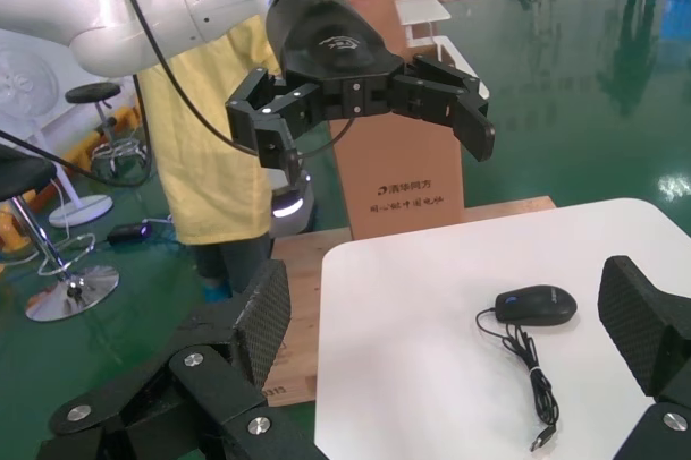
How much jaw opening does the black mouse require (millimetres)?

44 millimeters

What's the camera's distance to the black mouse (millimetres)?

546 millimeters

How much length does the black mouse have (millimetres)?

89 millimeters

